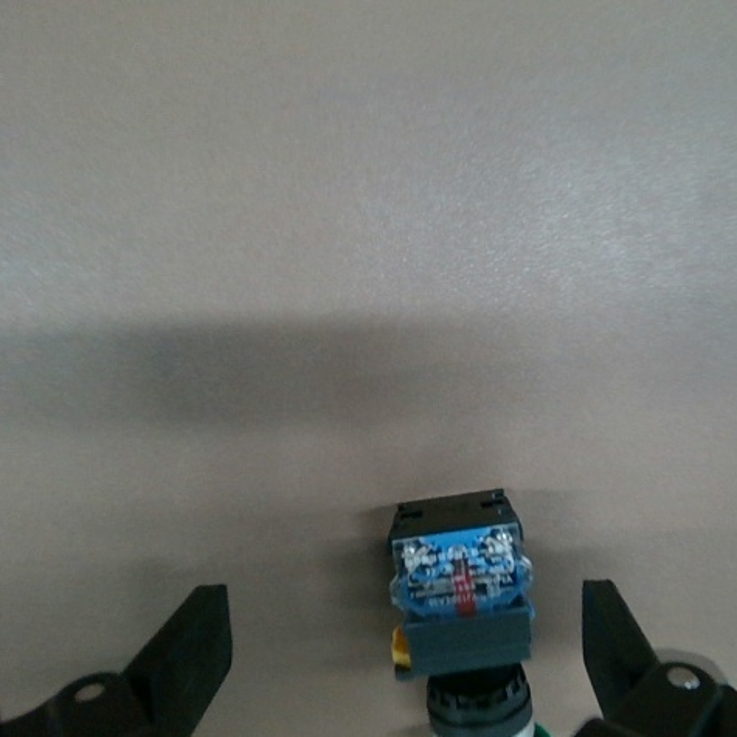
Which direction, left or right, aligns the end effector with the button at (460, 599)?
right
